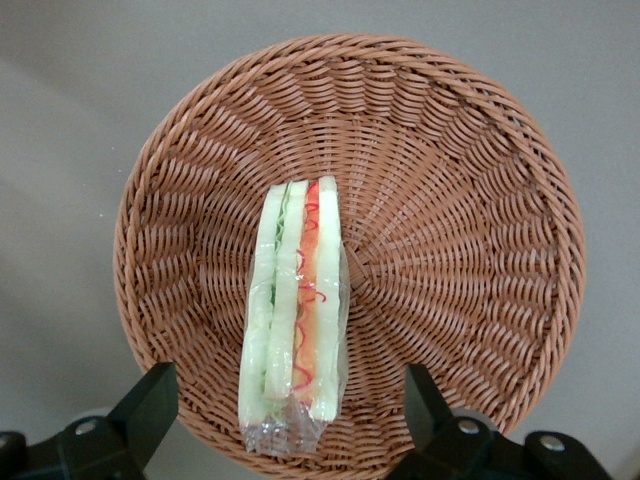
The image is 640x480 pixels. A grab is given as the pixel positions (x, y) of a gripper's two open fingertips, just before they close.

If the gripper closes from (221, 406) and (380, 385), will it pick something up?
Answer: Yes

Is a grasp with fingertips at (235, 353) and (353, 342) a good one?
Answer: Yes

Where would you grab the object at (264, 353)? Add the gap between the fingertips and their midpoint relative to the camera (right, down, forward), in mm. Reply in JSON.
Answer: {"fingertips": [[222, 345], [371, 327]], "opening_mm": 80, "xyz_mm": [-14, 48, 204]}

